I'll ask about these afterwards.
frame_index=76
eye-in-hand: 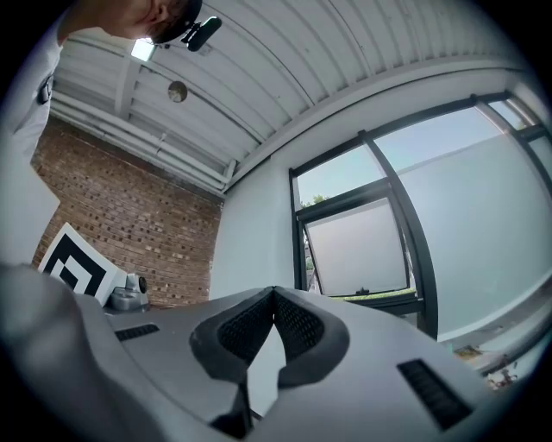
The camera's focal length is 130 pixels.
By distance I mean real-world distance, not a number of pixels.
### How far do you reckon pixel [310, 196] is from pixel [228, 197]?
4.2 ft

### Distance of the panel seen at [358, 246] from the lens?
3.3 ft

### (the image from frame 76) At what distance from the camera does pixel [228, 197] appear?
6.5 ft

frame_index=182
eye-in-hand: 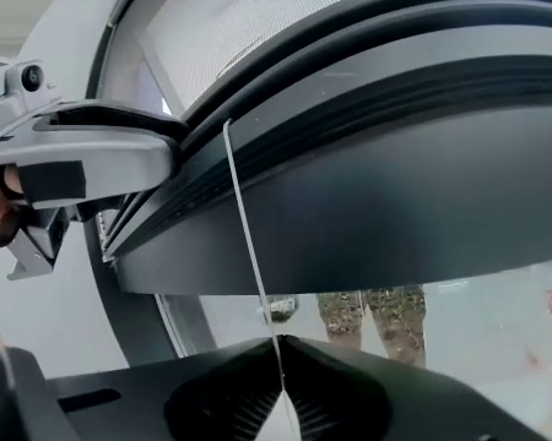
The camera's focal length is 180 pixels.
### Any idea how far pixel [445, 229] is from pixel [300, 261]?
0.2 ft

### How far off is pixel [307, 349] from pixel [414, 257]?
0.2 ft

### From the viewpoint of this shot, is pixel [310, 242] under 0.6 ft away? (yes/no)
Yes

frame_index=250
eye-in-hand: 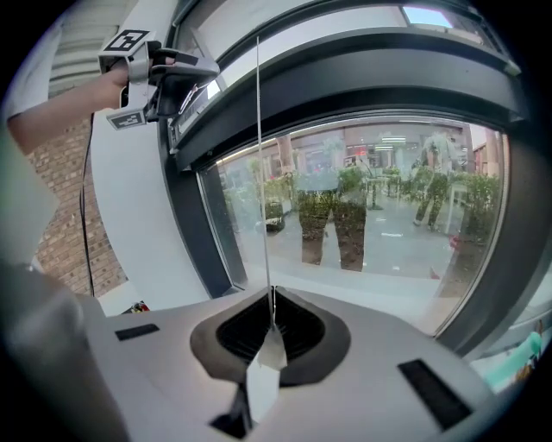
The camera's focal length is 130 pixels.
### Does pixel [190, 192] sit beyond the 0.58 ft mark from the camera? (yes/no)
Yes

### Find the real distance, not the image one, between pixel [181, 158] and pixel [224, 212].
0.8 ft

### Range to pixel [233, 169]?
1.4 ft

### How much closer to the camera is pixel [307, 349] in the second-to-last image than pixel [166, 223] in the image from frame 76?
4.0 ft

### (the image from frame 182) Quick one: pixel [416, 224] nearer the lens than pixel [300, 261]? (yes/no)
Yes

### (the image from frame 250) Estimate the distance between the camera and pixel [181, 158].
1.1 ft

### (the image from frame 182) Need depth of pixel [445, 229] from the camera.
0.2 ft

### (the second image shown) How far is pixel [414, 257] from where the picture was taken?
0.2 ft

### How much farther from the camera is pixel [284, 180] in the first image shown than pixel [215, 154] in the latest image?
3.6 ft

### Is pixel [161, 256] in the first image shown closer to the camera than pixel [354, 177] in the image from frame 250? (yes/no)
No

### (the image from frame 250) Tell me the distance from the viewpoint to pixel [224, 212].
1.7 ft

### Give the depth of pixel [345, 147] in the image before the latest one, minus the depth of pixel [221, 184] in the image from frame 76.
-5.4 ft

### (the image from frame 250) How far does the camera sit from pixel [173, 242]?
1.4 ft

